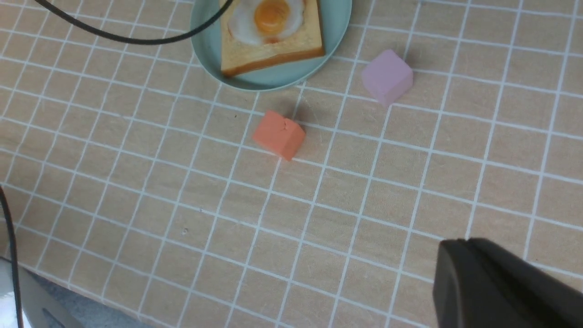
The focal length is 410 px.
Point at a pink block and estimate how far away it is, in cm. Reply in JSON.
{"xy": [387, 74], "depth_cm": 39.0}
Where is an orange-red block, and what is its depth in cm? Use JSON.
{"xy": [280, 135], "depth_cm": 40.1}
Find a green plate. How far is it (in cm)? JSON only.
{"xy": [274, 78], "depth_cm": 45.3}
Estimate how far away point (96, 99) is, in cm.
50.8
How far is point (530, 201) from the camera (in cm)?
36.6
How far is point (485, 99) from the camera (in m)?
0.397
